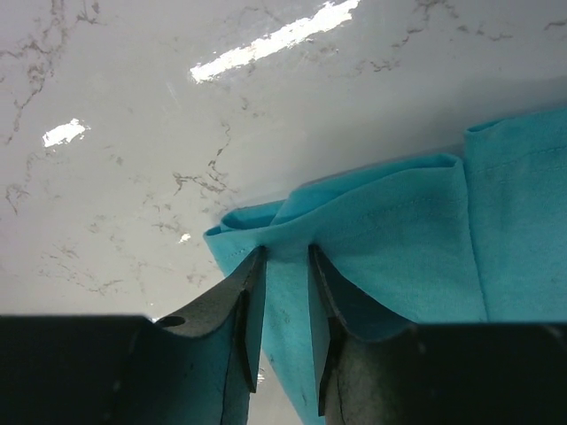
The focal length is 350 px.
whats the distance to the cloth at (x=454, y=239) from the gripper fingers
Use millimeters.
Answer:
67
